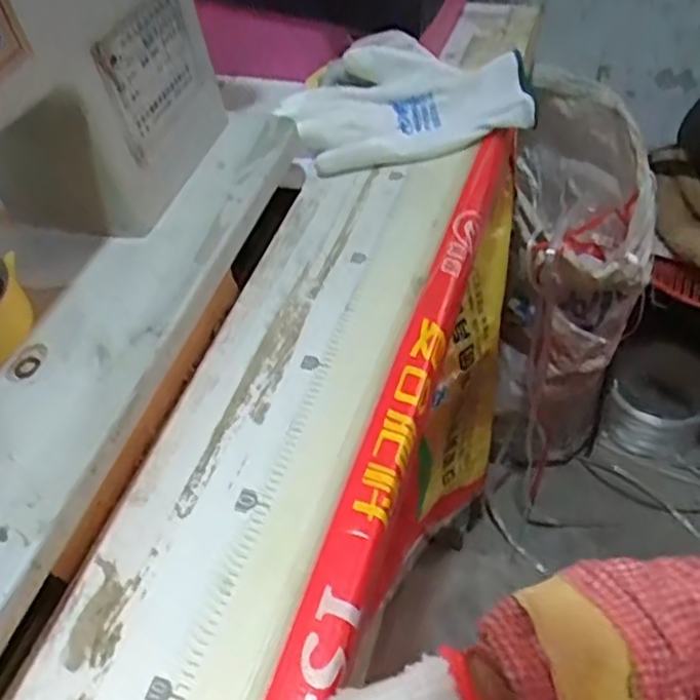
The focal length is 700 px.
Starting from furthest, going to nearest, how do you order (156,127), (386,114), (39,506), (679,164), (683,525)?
1. (683,525)
2. (679,164)
3. (386,114)
4. (156,127)
5. (39,506)

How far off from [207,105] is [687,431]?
100.3cm

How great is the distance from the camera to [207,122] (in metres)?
0.503

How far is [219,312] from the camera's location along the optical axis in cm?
46.4

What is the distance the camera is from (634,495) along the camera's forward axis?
3.923 feet

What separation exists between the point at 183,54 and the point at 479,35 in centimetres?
36.3

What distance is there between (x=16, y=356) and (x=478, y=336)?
0.463m

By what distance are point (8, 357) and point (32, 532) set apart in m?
0.117

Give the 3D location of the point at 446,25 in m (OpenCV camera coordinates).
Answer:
(0.098, -0.327, 0.701)

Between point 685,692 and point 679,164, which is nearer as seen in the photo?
point 685,692

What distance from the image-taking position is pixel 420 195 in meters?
0.547

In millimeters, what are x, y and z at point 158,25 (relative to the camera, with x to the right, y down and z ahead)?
(-119, -202, 432)

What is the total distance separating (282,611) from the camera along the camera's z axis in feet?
1.096

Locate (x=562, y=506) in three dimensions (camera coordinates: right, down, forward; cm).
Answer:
(36.0, 26.4, 117.5)

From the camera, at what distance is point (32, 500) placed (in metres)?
0.330

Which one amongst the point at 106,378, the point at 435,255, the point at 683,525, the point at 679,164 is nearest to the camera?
the point at 106,378

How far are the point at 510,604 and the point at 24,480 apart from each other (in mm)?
233

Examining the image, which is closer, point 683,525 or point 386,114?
point 386,114

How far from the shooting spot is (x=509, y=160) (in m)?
0.671

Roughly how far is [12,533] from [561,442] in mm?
1041

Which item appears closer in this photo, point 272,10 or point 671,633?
point 671,633

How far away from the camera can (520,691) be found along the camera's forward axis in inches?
9.17

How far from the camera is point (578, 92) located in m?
0.757
